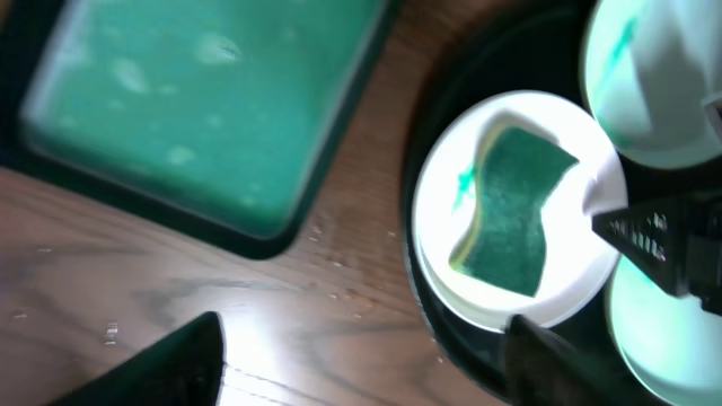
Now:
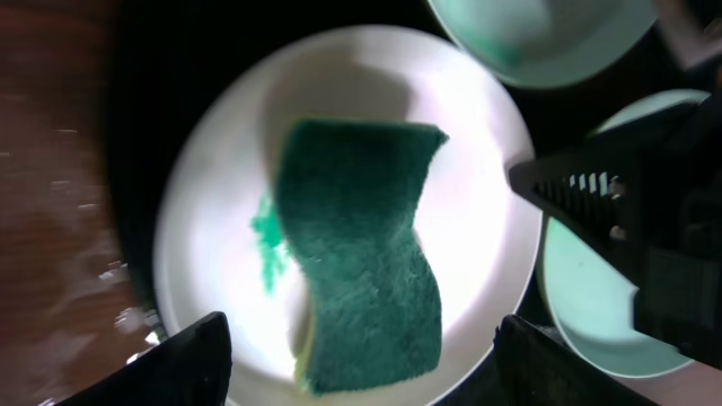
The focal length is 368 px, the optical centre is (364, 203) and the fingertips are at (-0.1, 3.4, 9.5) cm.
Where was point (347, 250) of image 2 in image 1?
[511, 200]
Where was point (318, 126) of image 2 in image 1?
[520, 131]
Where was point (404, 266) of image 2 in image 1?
[534, 226]
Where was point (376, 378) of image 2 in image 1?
[502, 281]
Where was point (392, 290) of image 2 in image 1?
[527, 231]
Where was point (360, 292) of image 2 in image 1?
[510, 224]
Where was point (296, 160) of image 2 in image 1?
[503, 144]
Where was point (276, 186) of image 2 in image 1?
[488, 154]
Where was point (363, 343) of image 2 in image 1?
[502, 254]
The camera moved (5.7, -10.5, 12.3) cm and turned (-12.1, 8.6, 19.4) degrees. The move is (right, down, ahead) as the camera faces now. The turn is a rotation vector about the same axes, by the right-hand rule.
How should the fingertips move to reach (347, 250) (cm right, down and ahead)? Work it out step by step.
In image 1: (511, 200)
Lens distortion: small
Without the rotation = (511, 200) rotated by (12.1, -8.6, -19.4) degrees = (433, 85)
Parallax in y = 85 - 250 = -165 px
Pixels from centre = 85 - 203 = -118 px
Depth = (focal length * move down - pixels from centre * move ahead) / parallax = (368 * (-10.5) - (-118) * 12.3) / (-165) = (-3864 - (-1451.4)) / (-165) = -2412.6 / (-165) = 14.6 cm
Right of the camera = (x - centre x) * depth / focal length = (347 - 364) * 14.6 / 368 = -0.7 cm
Down from the camera = (y - centre y) * depth / focal length = (250 - 203) * 14.6 / 368 = 1.9 cm
From the fingertips = (right, down, depth) - fingertips = (-0.7, 1.9, 14.6) - (-0.1, 3.4, 9.5) = (-0.6, -1.5, 5.1) cm
Would closing now pinch that exact spot? no
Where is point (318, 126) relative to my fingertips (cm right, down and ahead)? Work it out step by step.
In image 1: (520, 131)
Lens distortion: small
Without the rotation = (520, 131) rotated by (12.1, -8.6, -19.4) degrees = (422, 11)
Parallax in y = 11 - 126 = -115 px
Pixels from centre = 11 - 203 = -192 px
Depth = (focal length * move down - pixels from centre * move ahead) / parallax = (368 * (-10.5) - (-192) * 12.3) / (-115) = (-3864 - (-2361.6)) / (-115) = -1502.4 / (-115) = 13.1 cm
Right of the camera = (x - centre x) * depth / focal length = (318 - 364) * 13.1 / 368 = -1.6 cm
Down from the camera = (y - centre y) * depth / focal length = (126 - 203) * 13.1 / 368 = -2.7 cm
From the fingertips = (right, down, depth) - fingertips = (-1.6, -2.7, 13.1) - (-0.1, 3.4, 9.5) = (-1.5, -6.1, 3.6) cm
Would closing now pinch that exact spot? no
